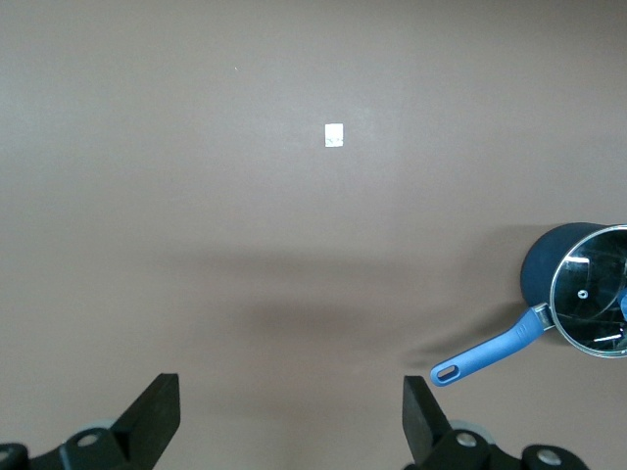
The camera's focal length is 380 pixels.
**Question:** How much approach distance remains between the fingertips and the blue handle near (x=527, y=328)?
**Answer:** The blue handle near (x=527, y=328): 30.5 cm.

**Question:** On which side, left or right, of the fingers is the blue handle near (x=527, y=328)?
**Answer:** Should be right.

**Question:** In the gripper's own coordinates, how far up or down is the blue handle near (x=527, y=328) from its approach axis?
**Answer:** The gripper should go 7.7 cm down.

